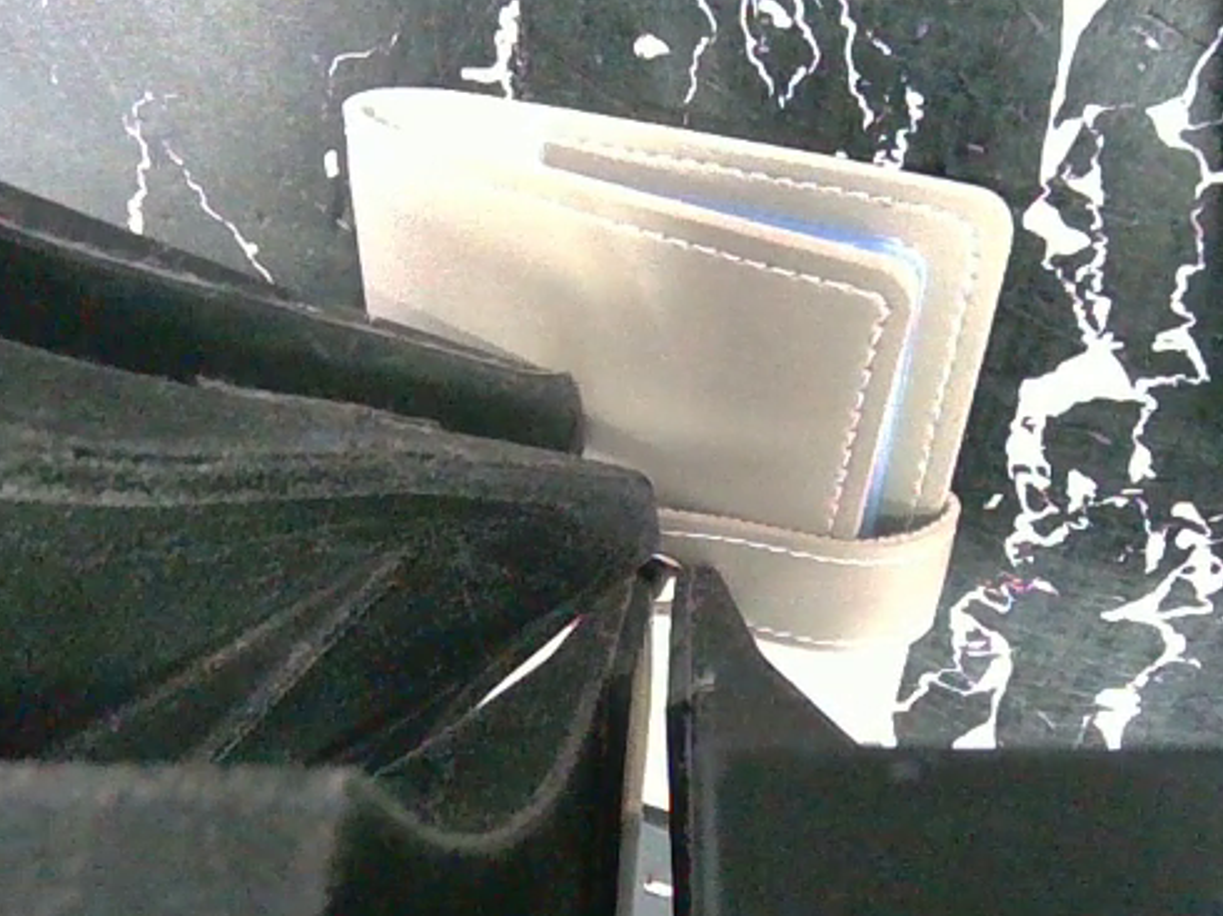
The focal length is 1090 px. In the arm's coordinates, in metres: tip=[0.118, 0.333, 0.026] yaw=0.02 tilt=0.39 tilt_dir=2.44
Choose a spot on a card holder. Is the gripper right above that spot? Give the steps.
Card holder: pixel (755, 285)
Where the gripper would land: (701, 506)
Offset right in the picture ≈ 0.012 m
Offset up in the picture ≈ 0.047 m
Picture right, in the arm's axes = (cos(yaw), sin(yaw)) = (cos(0.02), sin(0.02)) = (1.000, 0.020)
Picture up, in the arm's axes = (-sin(yaw), cos(yaw)) = (-0.020, 1.000)
Move = offset right · picture right + offset up · picture up = 0.012 · (1.000, 0.020) + 0.047 · (-0.020, 1.000) = (0.011, 0.047) m
Target = tip + move = (0.118, 0.333) + (0.011, 0.047) = (0.129, 0.380) m
Distance to move = √(0.011² + 0.047²) = 0.048 m
Lined up (within 0.02 m)? 0.048 ≥ 0.02, so no
